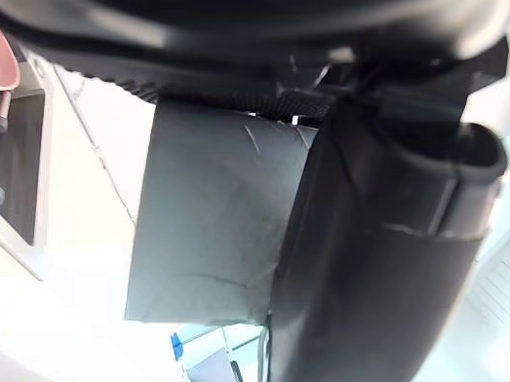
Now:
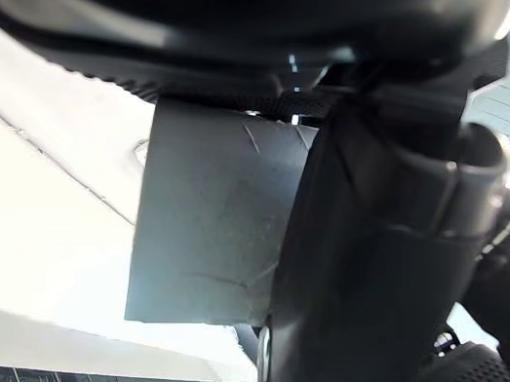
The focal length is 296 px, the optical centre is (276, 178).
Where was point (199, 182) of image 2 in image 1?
moved
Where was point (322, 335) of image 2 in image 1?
on the gripper
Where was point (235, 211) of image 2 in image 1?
moved
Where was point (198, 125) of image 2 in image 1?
moved
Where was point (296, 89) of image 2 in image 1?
on the gripper
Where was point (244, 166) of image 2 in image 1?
moved
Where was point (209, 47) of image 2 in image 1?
on the gripper
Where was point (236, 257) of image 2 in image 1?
moved
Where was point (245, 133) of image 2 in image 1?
moved
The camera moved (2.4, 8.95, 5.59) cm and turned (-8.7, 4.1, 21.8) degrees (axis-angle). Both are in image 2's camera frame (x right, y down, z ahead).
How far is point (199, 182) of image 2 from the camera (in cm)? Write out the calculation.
Same point in image 1: it moved, so can't triangulate
Estimated depth ≈ 7.6 cm
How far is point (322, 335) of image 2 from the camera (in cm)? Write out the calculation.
Same point in image 1: it moves with the camera, so can't triangulate
Estimated depth ≈ 6.0 cm
